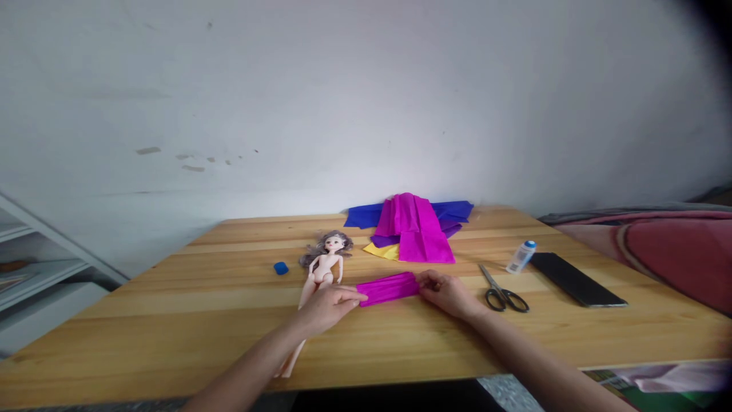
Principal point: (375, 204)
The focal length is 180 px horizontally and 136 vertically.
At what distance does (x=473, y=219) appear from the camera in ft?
2.135

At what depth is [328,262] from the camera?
44.3 cm

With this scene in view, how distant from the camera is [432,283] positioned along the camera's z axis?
370 millimetres

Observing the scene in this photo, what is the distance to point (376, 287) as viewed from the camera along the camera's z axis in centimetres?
36.0

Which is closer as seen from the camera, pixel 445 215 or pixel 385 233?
pixel 385 233

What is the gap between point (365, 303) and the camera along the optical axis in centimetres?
36.1

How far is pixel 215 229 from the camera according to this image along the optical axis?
2.247 feet

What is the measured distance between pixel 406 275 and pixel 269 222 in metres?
0.605

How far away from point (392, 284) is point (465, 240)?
12.15 inches

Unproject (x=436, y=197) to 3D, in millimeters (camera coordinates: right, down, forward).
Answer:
(251, -38, 742)

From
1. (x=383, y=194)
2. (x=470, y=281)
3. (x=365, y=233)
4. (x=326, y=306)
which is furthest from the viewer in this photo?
(x=383, y=194)

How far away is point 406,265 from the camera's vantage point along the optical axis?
17.96 inches

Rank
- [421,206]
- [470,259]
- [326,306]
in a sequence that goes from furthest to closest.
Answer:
[421,206] > [470,259] > [326,306]

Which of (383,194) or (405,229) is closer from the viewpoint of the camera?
(405,229)

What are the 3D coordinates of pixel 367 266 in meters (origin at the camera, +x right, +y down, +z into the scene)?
(-0.021, 0.210, 0.461)

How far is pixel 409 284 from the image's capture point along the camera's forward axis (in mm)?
375

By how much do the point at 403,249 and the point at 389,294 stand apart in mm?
164

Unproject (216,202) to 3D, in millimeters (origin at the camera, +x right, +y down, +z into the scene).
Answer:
(-632, -14, 711)

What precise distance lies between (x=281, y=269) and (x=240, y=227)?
394 mm

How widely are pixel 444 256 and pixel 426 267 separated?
0.062 metres

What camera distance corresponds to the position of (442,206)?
2.248 feet

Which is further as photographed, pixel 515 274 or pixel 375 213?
pixel 375 213

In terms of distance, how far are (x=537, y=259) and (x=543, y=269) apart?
0.039m
